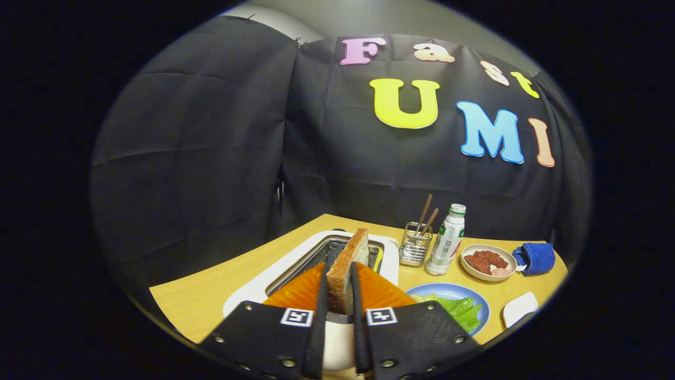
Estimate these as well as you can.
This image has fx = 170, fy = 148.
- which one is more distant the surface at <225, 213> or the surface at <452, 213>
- The surface at <225, 213>
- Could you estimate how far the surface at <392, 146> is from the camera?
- 679 mm
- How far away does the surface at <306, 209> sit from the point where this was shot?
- 887 mm
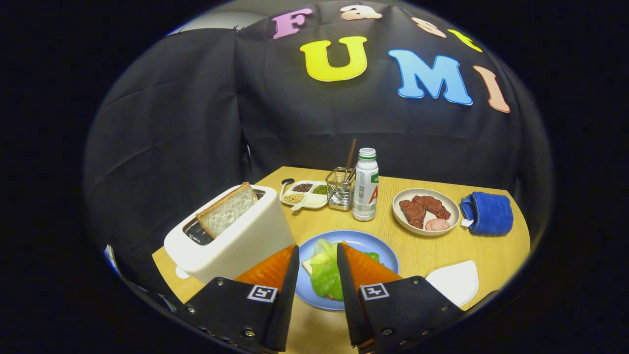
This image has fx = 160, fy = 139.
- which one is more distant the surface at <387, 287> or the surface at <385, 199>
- The surface at <385, 199>
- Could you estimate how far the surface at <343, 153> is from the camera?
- 719 mm
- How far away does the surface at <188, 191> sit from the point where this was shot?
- 636 mm
